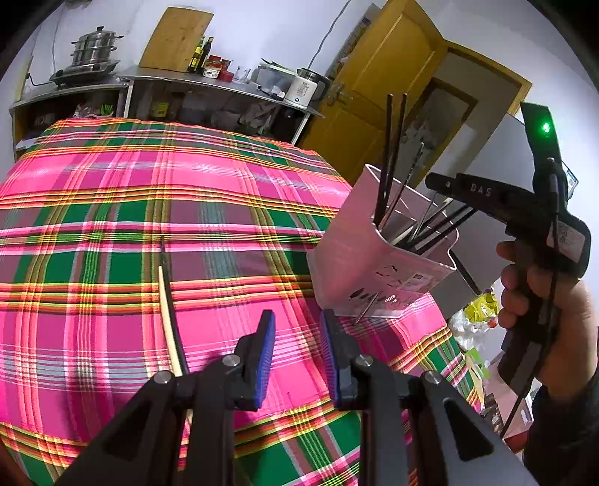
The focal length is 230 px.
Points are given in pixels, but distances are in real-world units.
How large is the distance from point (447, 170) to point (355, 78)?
1.79 meters

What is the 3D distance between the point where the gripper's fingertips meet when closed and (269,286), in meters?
0.11

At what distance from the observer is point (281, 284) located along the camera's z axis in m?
0.25

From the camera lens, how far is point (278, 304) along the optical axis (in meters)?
0.23

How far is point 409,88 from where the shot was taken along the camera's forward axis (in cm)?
129.8

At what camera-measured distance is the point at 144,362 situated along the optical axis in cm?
13.3

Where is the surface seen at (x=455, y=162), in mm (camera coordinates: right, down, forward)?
(1896, -1125, 2091)

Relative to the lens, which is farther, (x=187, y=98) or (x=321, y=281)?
(x=187, y=98)

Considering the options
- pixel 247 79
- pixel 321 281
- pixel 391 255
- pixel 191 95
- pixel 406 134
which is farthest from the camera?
pixel 406 134

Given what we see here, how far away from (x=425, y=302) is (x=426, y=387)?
1.074ft

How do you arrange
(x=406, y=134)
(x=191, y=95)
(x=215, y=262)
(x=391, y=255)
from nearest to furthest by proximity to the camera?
(x=391, y=255) < (x=215, y=262) < (x=191, y=95) < (x=406, y=134)

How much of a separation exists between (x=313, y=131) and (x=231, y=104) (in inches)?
22.66

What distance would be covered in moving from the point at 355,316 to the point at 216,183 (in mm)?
259

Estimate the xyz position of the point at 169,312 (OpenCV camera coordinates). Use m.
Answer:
(-0.106, 0.046, 0.168)

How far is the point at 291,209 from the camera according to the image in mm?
351

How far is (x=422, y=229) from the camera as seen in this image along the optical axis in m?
0.23

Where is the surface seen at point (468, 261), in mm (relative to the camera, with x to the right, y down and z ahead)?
(803, 22, 858)

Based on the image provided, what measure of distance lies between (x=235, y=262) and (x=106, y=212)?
0.545 feet

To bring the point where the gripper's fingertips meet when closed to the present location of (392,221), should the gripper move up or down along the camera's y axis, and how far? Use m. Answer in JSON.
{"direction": "up", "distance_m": 0.071}

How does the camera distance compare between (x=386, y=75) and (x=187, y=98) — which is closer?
(x=187, y=98)

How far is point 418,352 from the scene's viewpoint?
0.27 meters

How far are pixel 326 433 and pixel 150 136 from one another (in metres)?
0.52

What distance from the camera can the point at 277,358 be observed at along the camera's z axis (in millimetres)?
186

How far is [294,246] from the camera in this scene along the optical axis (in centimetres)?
29.9

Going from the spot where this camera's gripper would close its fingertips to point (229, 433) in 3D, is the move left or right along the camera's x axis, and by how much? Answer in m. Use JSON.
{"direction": "left", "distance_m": 0.019}

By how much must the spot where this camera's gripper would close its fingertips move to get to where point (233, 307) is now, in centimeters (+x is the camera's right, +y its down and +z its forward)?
(-5.7, 1.1, 7.1)

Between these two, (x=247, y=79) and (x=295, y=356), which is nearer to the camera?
(x=295, y=356)
